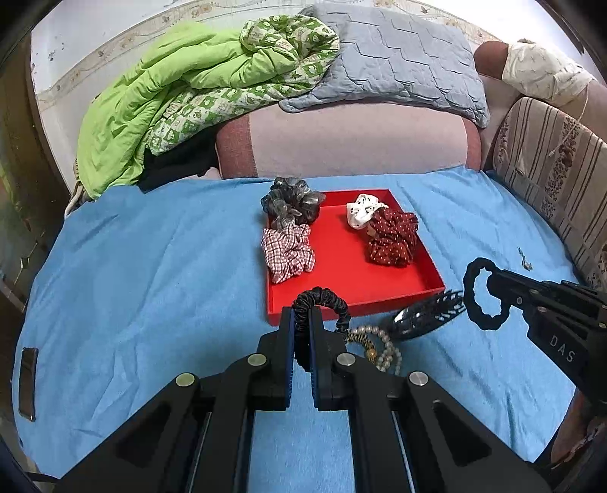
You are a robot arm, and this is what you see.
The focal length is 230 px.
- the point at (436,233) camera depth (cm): 38
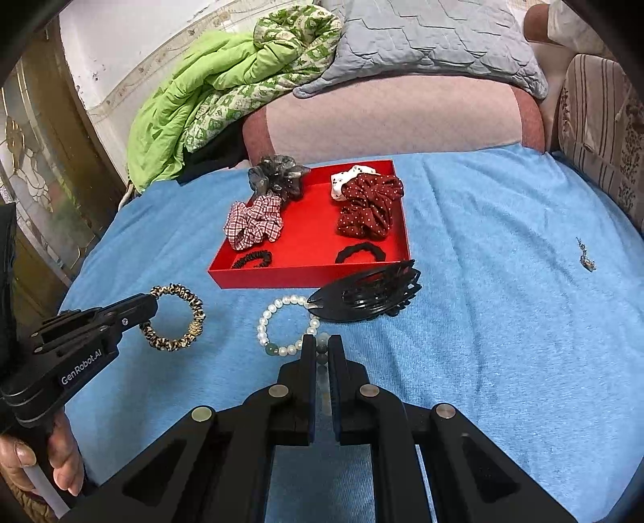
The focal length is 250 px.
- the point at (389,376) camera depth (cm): 19
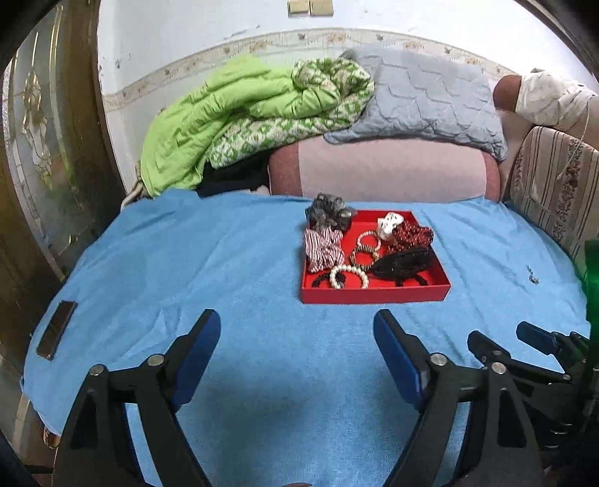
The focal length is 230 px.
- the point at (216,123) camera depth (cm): 62
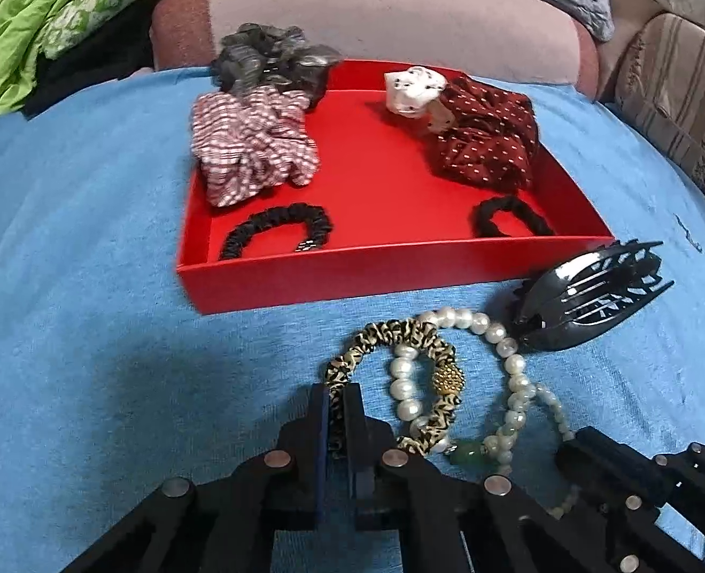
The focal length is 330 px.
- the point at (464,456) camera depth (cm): 11
